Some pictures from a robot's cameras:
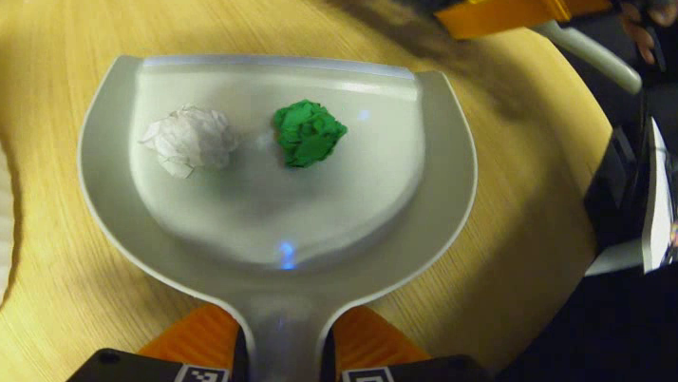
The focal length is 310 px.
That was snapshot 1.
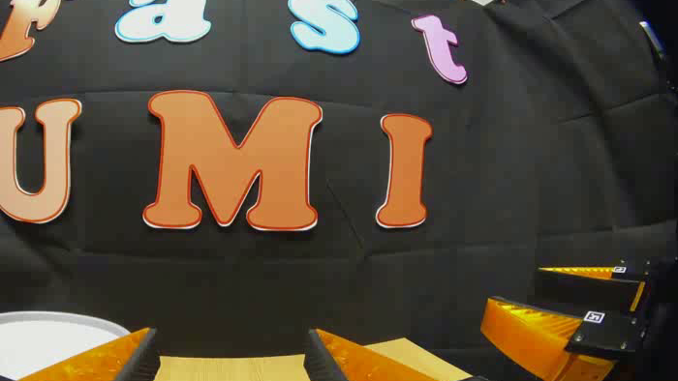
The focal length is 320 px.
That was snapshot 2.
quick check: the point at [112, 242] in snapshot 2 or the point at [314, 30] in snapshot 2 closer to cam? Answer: the point at [112, 242] in snapshot 2
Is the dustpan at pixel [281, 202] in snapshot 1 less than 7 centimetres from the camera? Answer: no
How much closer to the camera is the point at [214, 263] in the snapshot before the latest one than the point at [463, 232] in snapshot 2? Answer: 57.0 centimetres
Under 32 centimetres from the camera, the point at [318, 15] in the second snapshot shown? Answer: no
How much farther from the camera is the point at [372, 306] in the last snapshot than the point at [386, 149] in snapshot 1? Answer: 44.0 centimetres
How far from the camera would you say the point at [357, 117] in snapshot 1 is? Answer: 17.7 centimetres
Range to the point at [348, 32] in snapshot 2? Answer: 62.0 centimetres
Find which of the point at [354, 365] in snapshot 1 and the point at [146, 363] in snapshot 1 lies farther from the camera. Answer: the point at [354, 365] in snapshot 1
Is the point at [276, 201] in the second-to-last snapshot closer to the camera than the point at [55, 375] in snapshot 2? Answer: no
